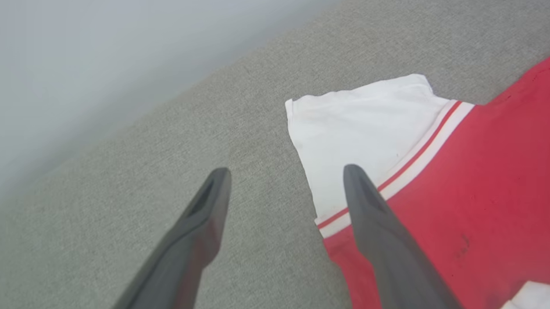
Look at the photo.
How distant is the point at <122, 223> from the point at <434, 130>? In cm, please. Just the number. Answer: 30.1
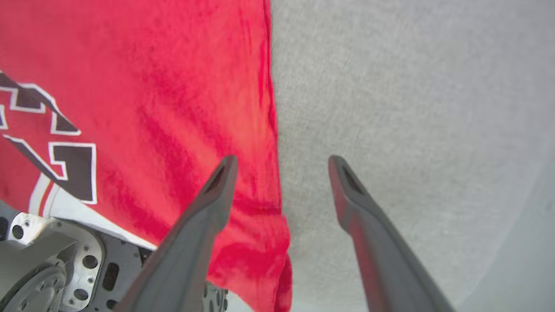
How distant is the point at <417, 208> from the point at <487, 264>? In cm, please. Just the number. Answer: 9.9
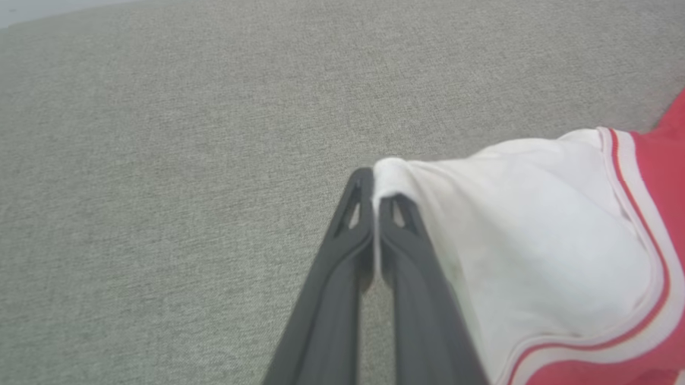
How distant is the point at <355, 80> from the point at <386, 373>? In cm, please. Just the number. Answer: 18.4
